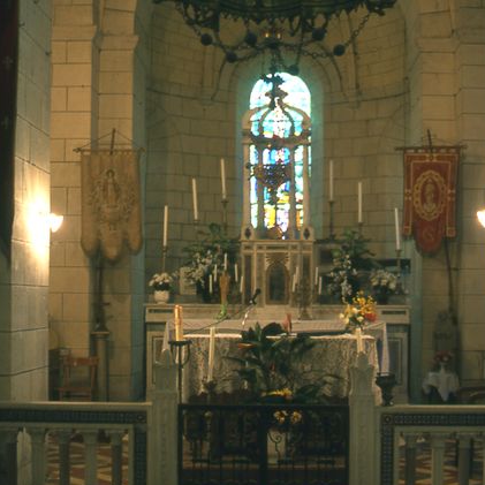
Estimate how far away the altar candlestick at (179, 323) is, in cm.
723.4
